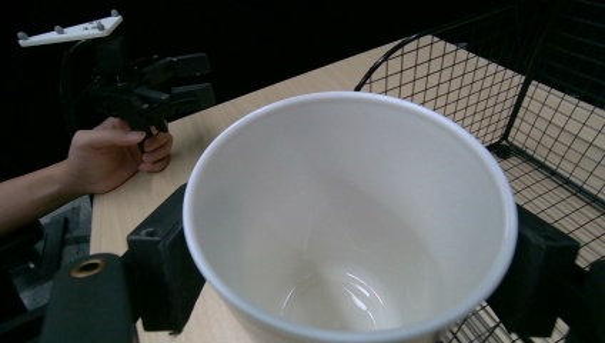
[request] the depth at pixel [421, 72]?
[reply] Estimated at 48.6 cm.
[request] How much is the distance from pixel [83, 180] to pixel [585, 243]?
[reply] Straight line: 51.0 cm.
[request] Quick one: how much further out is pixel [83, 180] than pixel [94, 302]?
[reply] My estimate is 31.2 cm.
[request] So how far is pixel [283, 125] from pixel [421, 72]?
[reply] Approximately 46.8 cm.
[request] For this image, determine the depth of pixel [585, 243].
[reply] Around 26.0 cm.
